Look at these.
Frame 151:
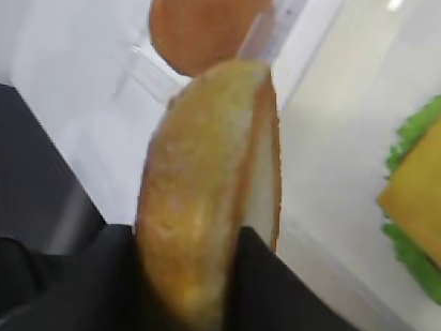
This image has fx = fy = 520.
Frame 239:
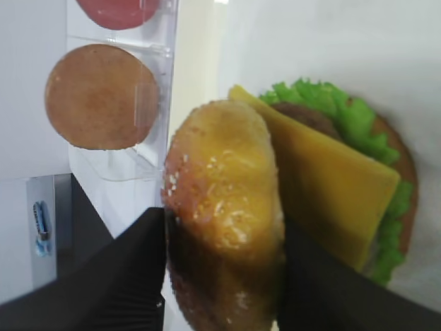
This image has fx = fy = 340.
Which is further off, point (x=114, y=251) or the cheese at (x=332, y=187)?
the cheese at (x=332, y=187)
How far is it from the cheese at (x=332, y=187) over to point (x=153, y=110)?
9.5 inches
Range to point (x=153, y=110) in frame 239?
12.8 inches
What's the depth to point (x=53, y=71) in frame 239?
11.1 inches
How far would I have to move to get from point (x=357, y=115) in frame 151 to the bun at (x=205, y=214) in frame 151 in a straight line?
10.1 inches
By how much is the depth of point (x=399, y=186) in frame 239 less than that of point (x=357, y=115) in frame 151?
8.3 inches
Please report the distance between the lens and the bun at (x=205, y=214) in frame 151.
4.0 inches
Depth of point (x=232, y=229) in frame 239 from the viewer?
3.6 inches
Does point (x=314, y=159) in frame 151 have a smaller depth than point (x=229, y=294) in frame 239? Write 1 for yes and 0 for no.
0
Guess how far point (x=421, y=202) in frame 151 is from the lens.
10.0 inches
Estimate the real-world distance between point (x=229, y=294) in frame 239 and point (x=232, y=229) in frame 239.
0.8 inches
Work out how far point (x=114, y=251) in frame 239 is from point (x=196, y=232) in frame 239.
0.9 inches
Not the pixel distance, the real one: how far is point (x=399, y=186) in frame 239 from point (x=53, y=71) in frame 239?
10.6 inches
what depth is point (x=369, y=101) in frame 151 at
13.1 inches
